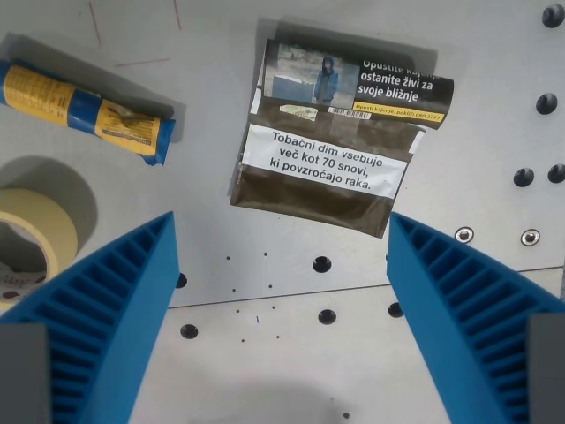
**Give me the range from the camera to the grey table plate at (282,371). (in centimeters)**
56.1

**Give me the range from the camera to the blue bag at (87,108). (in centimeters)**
41.4

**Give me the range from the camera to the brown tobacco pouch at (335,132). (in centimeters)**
44.4

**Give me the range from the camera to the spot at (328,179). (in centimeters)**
46.4

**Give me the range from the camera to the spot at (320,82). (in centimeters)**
40.7

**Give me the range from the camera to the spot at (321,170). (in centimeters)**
46.2

